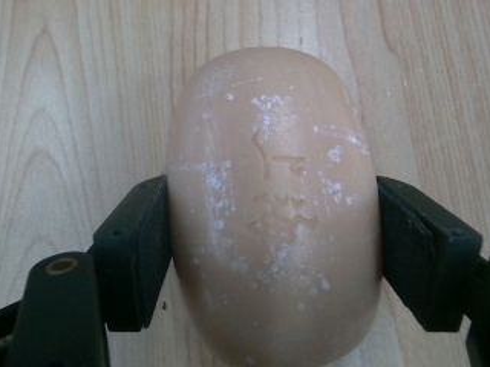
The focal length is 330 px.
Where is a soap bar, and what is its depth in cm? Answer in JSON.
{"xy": [273, 191], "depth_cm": 6.9}
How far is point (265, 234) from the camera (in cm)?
6.8
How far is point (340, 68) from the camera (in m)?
0.123
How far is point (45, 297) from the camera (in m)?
0.056
